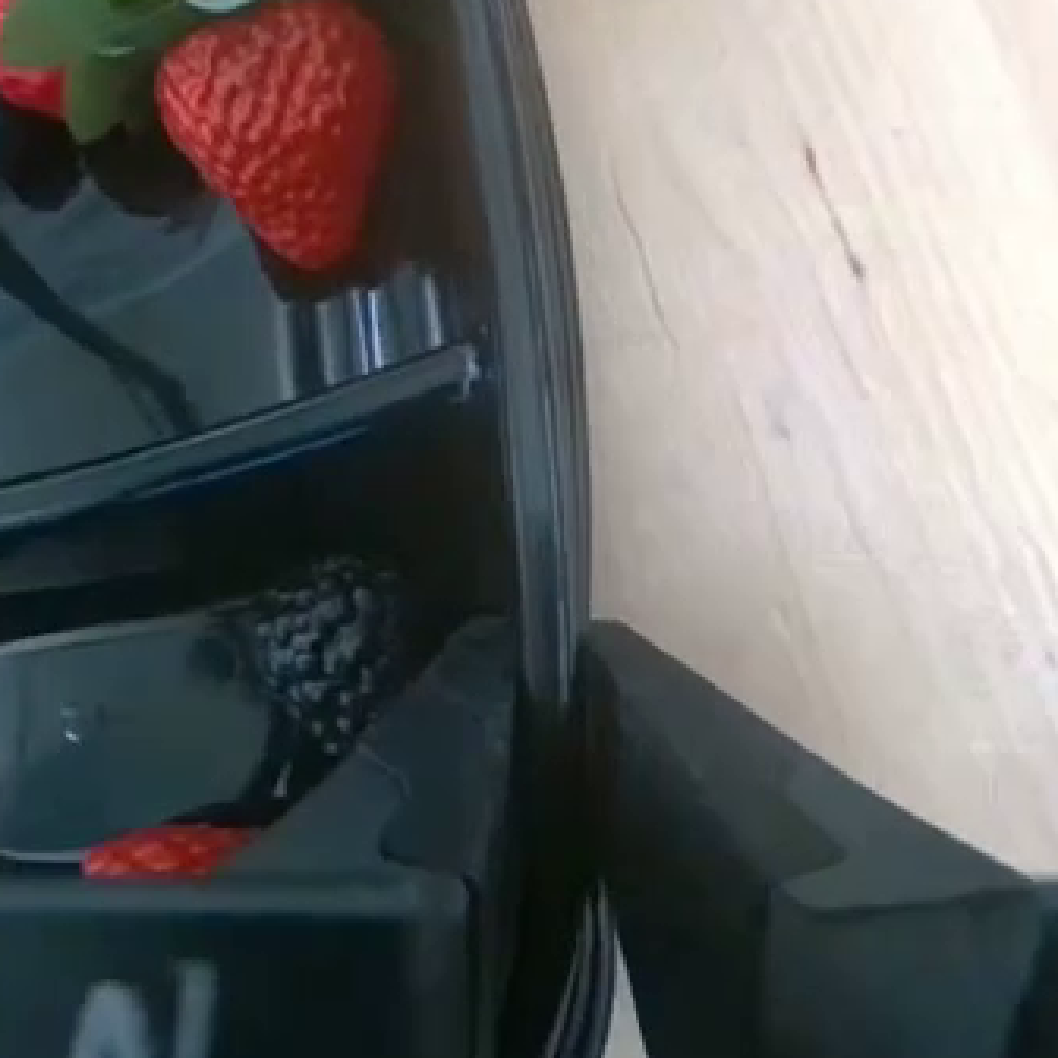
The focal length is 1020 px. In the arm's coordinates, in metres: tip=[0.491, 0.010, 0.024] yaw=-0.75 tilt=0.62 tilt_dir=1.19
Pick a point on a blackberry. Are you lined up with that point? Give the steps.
Blackberry: pixel (313, 647)
Where the gripper would land if lowered straight down: (559, 684)
Error right in the picture: about -0.032 m
Error up in the picture: about 0.005 m
Picture right, in the arm's axes = (cos(yaw), sin(yaw)) = (cos(-0.75), sin(-0.75)) = (0.732, -0.682)
Picture up, in the arm's axes = (-sin(yaw), cos(yaw)) = (0.682, 0.732)
Move = error right * picture right + error up * picture up = -0.032 * (0.732, -0.682) + 0.005 * (0.682, 0.732) = (-0.020, 0.025) m
New position = tip + move = (0.491, 0.010) + (-0.020, 0.025) = (0.471, 0.035) m
Length of the move = sqrt((-0.020)^2 + 0.025^2) = 0.032 m
Lined up (within 0.02 m)? 0.032 >= 0.02, so no
